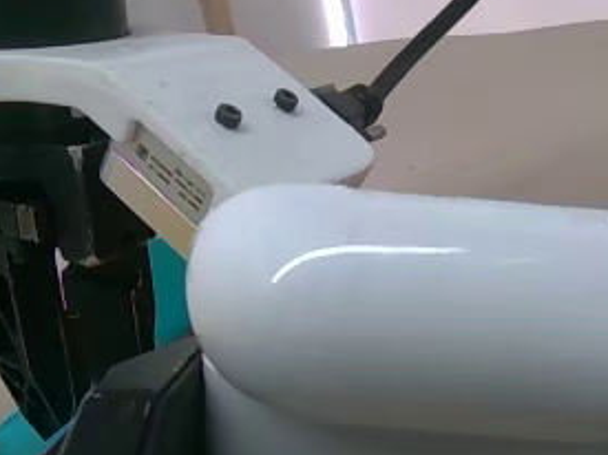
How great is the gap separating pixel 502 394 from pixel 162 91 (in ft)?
0.374

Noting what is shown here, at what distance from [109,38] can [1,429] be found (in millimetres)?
141

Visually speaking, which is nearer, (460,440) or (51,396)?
(460,440)

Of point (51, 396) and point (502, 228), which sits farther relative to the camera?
point (51, 396)

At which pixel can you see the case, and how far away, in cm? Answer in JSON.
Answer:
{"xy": [469, 403], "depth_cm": 7.4}

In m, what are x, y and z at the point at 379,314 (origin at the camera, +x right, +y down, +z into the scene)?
(0.006, 0.007, 0.072)

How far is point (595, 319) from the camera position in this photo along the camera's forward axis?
0.233 ft

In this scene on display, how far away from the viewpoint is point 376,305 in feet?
0.238

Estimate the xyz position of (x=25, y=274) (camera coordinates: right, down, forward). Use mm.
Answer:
(-67, 12, 210)

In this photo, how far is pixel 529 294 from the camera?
0.072 metres

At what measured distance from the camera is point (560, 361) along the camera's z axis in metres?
0.071

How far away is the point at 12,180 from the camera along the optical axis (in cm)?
19.9

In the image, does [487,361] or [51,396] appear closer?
[487,361]

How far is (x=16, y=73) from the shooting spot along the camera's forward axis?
0.182m

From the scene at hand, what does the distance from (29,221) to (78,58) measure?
0.042 meters

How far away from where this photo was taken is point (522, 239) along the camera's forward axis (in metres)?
0.075

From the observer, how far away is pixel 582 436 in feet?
0.249
